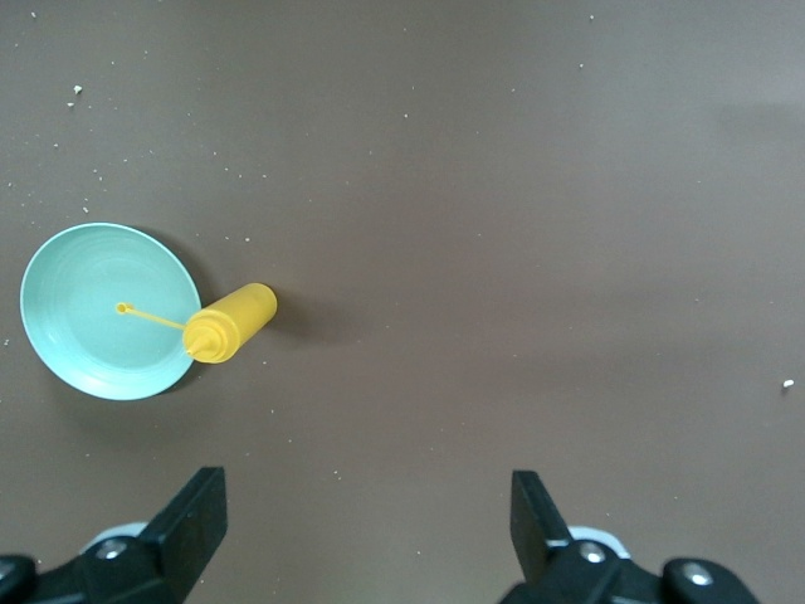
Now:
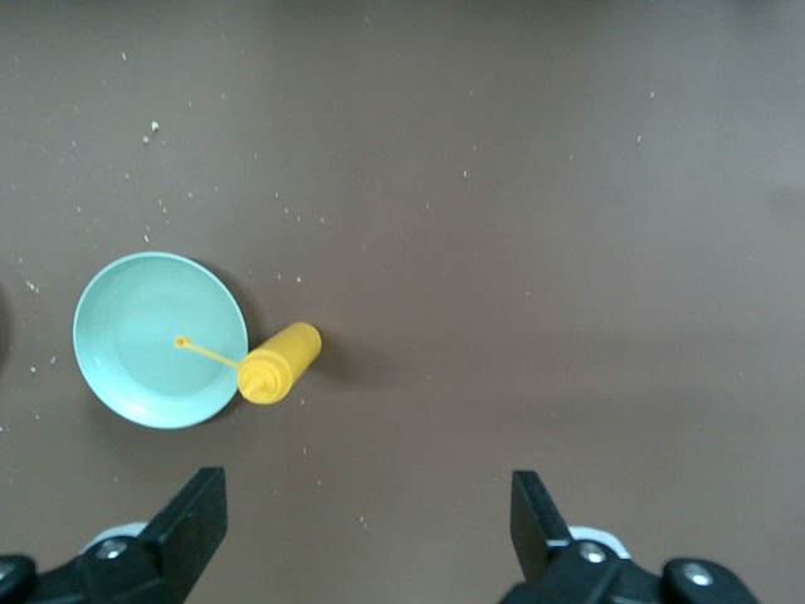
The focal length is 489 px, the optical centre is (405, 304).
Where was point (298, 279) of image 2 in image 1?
[247, 239]
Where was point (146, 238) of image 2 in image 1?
[85, 209]
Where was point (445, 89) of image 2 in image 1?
[378, 27]
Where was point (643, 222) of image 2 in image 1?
[591, 152]
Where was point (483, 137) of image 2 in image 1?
[421, 76]
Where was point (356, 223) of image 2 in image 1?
[299, 176]
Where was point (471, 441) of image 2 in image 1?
[435, 387]
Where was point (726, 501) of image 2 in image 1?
[688, 424]
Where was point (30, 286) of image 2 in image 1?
out of view
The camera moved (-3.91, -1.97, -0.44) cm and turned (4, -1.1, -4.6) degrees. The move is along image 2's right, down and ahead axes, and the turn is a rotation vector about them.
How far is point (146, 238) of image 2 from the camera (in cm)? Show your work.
In image 1: (85, 209)
Lens distortion: small
With the camera's turn undone = (85, 209) rotated by (-4, 1.1, 4.6) degrees = (109, 221)
Parallax in x = 109 − 146 = -37 px
Pixels from centre = 109 − 405 = -296 px
Depth = (focal length × move right − pixels from centre × move ahead) / parallax = (489 × (-3.91) − (-296) × (-0.44)) / (-37) = (-1911.99 − 130.24) / (-37) = -2042.23 / (-37) = 55.2 cm
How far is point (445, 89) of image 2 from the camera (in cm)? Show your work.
In image 1: (378, 27)
Lens distortion: small
With the camera's turn undone = (378, 27) rotated by (-4, 1.1, 4.6) degrees = (408, 70)
Parallax in x = 408 − 445 = -37 px
Pixels from centre = 408 − 405 = 3 px
Depth = (focal length × move right − pixels from centre × move ahead) / parallax = (489 × (-3.91) − 3 × (-0.44)) / (-37) = (-1911.99 − (-1.32)) / (-37) = -1910.67 / (-37) = 51.6 cm
